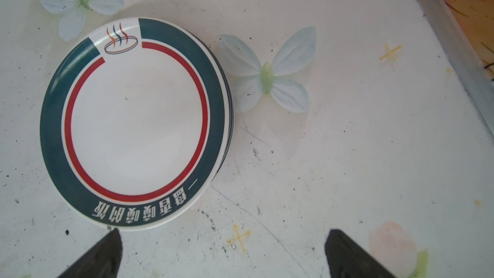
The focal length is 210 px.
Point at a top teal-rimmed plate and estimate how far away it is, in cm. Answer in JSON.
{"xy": [137, 109], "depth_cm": 20.5}
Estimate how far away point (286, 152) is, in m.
0.212
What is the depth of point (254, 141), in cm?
21.7
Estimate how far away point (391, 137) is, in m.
0.203
